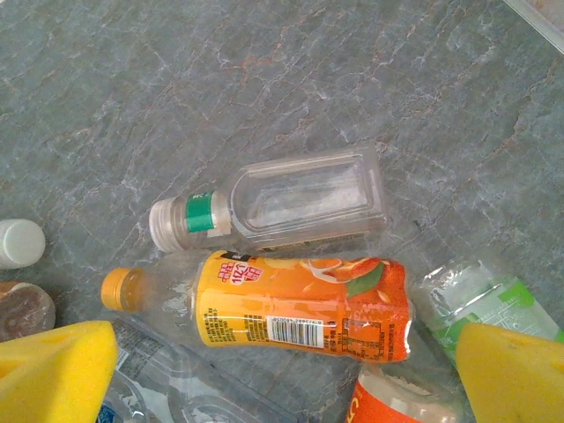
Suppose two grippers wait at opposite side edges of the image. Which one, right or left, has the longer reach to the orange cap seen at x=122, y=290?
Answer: Right
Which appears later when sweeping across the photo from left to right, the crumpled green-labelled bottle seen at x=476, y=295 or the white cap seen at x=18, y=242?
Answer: The crumpled green-labelled bottle
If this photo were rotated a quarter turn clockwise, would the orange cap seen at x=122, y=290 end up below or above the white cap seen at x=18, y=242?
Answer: Below
